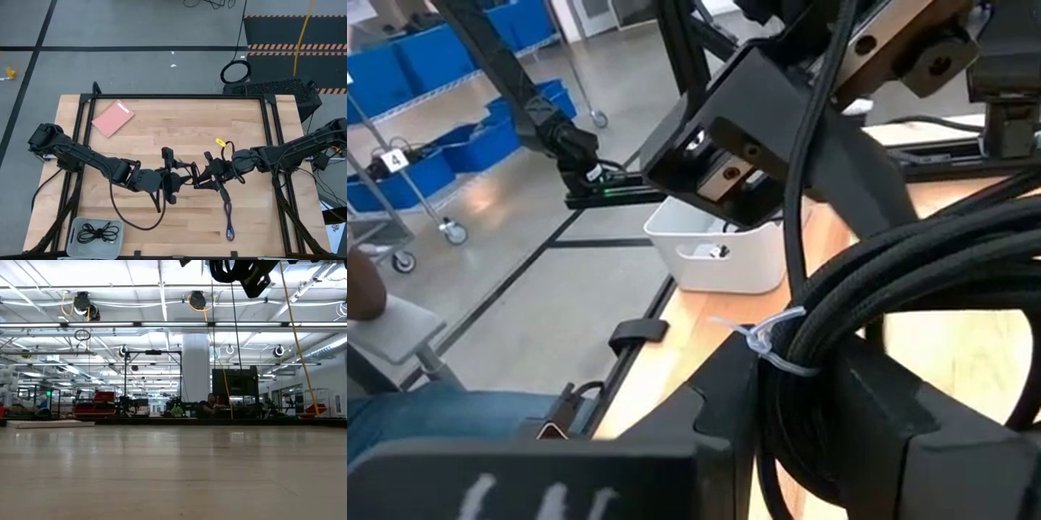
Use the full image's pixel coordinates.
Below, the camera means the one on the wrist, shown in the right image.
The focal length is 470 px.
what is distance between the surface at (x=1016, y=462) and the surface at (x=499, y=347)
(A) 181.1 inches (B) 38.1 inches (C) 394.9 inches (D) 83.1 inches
D
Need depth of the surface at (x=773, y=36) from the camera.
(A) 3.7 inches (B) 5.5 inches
B
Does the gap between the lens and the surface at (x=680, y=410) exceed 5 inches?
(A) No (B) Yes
A
